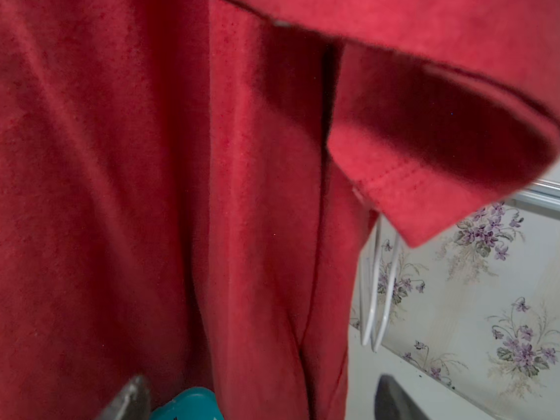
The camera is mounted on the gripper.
Must the jaws be moved left so they line up with the dark red t-shirt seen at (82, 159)? Reply YES or NO.
YES

if the hand moves 4.2cm straight ahead, does it still fall short of the dark red t-shirt
Reply YES or NO.
YES

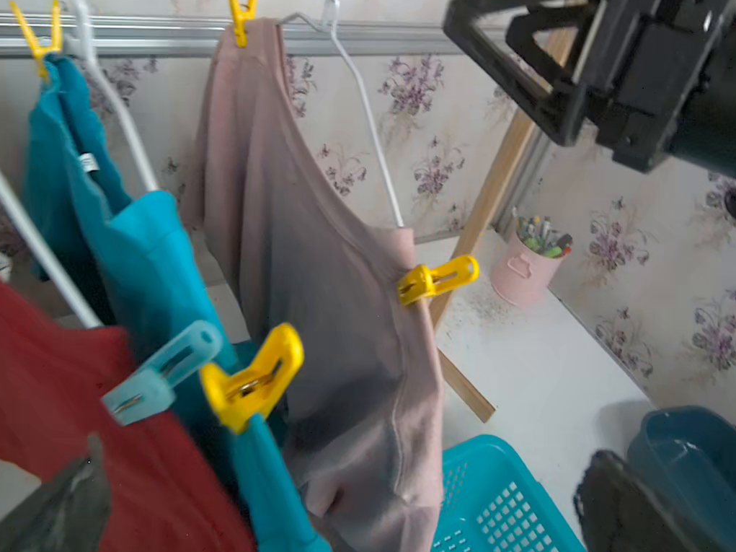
Must the jaws be moved left so they line up with the yellow clothespin seen at (244, 388)? Reply YES or NO.
YES

if the hand moves 2cm straight ahead, does it still fall short of the light blue clothespin seen at (143, 395)
Reply YES or NO.
YES

